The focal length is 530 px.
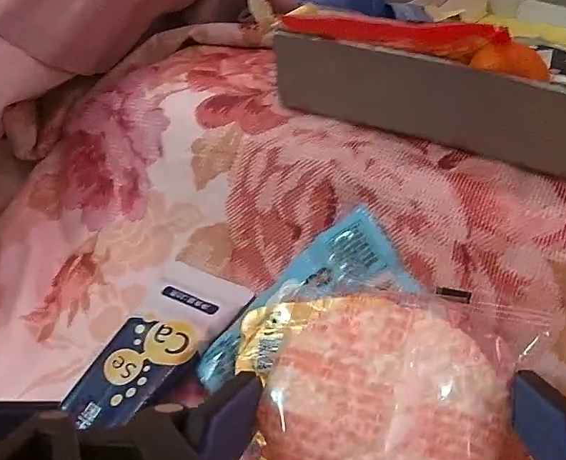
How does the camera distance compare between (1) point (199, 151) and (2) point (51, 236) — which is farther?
(2) point (51, 236)

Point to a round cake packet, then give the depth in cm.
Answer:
[381, 401], 11.7 cm

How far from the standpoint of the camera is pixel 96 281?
0.799 ft

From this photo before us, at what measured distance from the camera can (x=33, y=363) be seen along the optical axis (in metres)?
0.215

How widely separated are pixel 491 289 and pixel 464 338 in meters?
0.052

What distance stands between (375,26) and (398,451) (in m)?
0.134

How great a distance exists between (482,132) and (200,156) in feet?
0.411

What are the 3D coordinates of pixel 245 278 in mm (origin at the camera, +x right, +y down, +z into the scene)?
(-16, 20, 222)

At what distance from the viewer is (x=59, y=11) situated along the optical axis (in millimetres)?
256

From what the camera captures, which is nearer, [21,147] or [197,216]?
[197,216]

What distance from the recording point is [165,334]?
7.79 inches

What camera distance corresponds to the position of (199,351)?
0.194 m

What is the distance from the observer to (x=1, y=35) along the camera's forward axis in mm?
248

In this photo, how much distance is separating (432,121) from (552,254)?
68 mm

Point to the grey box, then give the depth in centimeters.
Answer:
(524, 116), 16.4 centimeters

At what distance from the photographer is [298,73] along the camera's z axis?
218 mm

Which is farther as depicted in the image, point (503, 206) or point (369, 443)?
point (503, 206)

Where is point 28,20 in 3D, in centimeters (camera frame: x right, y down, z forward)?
(-14.4, -11.3, 25.1)

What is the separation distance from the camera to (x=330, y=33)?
189 mm
